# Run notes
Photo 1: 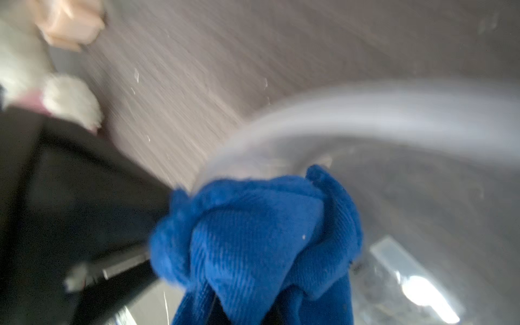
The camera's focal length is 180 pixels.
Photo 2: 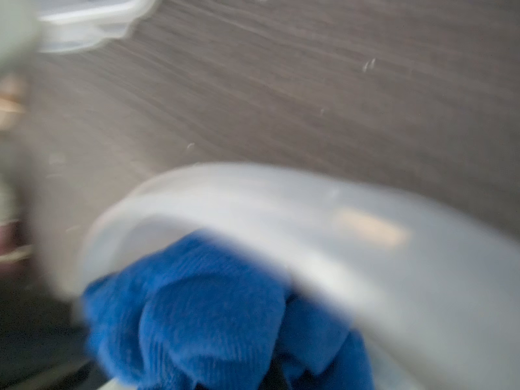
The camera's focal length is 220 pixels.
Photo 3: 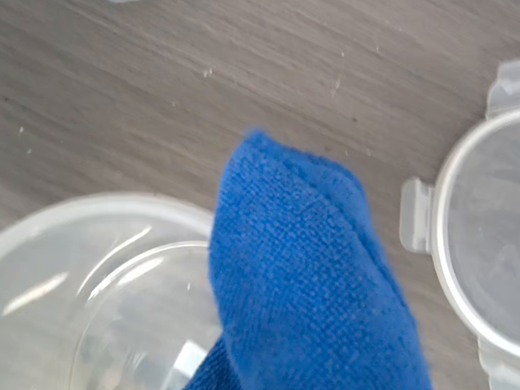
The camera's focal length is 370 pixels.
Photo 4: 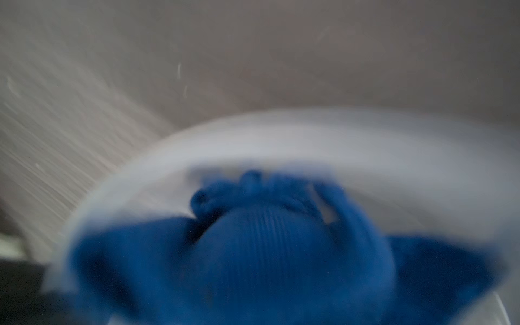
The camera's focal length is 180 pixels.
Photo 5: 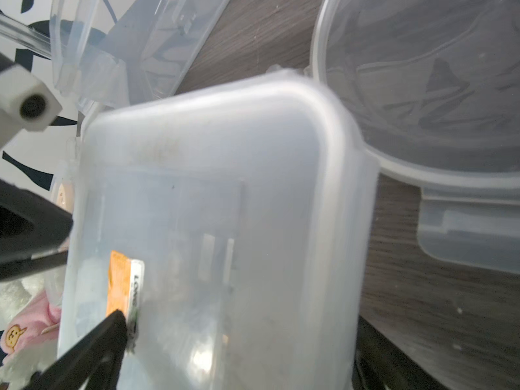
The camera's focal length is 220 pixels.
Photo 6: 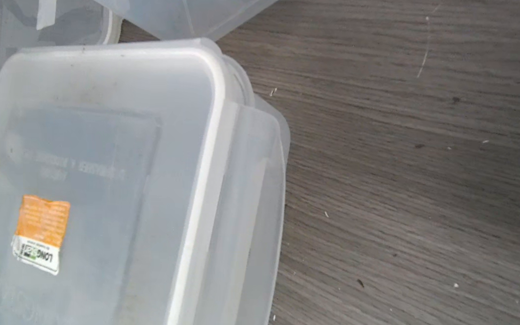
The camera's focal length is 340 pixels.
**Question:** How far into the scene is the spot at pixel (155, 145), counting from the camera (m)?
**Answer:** 0.135

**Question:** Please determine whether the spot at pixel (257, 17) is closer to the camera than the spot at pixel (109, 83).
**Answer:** Nope.

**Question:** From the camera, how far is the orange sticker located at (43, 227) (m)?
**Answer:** 0.165

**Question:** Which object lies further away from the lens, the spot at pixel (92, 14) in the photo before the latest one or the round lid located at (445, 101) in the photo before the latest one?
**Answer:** spot at pixel (92, 14) in the photo before the latest one

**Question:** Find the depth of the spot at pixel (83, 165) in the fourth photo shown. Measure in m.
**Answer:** 0.155

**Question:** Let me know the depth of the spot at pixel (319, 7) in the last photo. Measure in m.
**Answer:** 0.203

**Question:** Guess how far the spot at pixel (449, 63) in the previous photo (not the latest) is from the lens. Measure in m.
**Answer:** 0.107

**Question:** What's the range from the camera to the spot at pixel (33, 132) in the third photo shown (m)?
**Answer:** 0.246

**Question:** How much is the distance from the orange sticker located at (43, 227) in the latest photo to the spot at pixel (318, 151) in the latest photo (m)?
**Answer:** 0.146

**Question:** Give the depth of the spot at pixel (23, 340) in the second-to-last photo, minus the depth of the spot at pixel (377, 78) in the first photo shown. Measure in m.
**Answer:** 0.188

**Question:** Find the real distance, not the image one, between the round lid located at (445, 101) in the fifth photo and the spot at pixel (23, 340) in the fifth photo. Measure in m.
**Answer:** 0.534

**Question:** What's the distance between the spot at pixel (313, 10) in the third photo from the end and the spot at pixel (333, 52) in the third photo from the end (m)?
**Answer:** 0.024

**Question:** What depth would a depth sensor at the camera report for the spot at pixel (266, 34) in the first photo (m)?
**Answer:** 0.135

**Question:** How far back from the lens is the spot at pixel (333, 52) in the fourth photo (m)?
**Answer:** 0.100

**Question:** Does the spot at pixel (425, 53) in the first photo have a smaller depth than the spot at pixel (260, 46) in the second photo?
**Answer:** Yep.

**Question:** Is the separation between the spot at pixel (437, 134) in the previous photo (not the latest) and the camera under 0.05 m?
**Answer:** Nope.

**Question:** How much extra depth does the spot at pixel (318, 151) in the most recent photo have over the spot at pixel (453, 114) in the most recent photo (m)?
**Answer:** 0.031

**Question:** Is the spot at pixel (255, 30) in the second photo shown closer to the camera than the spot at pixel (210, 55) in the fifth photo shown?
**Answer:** Yep.

